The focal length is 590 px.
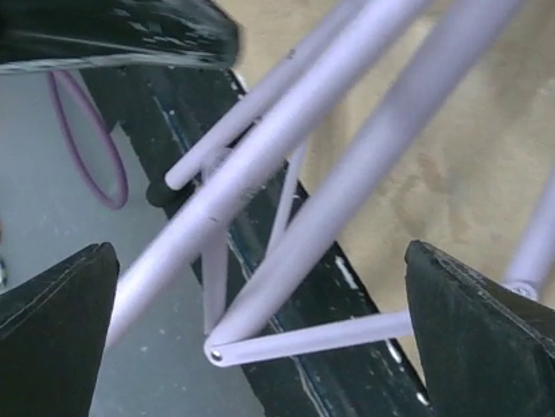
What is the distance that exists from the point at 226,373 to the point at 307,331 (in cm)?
14.0

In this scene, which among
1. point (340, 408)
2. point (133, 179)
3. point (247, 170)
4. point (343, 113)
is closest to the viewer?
point (247, 170)

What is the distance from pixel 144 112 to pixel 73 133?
111 millimetres

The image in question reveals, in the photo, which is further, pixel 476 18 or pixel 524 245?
pixel 524 245

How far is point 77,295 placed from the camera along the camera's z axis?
11.6cm

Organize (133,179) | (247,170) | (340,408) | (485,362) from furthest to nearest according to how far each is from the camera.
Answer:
(133,179), (340,408), (247,170), (485,362)

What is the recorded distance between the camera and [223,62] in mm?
152

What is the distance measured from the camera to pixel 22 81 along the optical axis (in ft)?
1.746

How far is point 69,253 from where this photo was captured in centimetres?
51.9

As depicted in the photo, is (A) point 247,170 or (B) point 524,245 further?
(B) point 524,245

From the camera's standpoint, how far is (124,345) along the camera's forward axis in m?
0.469

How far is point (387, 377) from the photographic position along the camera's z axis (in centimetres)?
29.0

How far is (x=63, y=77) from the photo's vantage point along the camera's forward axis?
472 millimetres

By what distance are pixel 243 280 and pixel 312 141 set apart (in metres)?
0.098

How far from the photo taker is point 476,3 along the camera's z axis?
0.602 feet

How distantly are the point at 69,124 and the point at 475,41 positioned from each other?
14.84 inches

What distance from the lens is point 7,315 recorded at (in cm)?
9.3

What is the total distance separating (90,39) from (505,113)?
0.159 m

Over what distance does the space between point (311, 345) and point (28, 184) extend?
0.405 meters

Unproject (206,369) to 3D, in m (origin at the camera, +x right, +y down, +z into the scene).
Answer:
(-0.048, 0.107, 0.394)

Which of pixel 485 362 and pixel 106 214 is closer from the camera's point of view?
pixel 485 362

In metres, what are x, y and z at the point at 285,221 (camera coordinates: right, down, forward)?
(0.004, 0.006, 0.290)

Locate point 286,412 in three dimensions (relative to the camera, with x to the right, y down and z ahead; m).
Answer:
(0.005, 0.117, 0.343)
